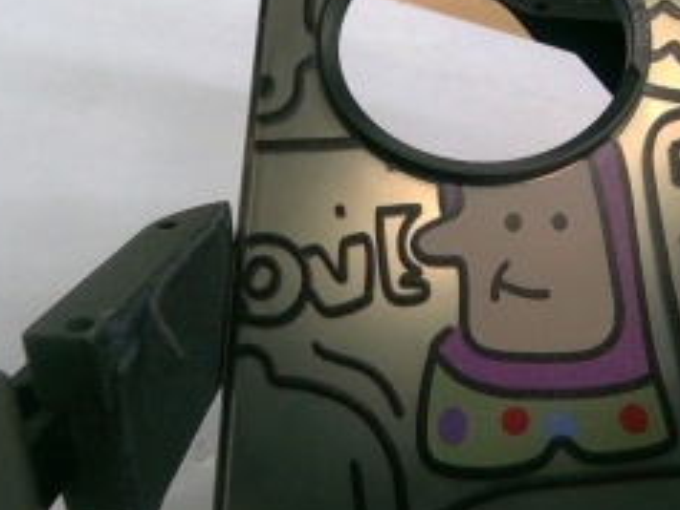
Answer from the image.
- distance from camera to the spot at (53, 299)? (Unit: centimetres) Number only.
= 16.3
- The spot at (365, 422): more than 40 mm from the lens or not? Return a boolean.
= True
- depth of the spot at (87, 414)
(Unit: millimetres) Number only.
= 70
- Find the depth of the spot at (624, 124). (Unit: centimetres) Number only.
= 8.9
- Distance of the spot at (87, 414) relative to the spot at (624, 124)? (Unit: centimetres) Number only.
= 8.0
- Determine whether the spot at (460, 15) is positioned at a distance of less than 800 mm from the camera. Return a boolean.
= True
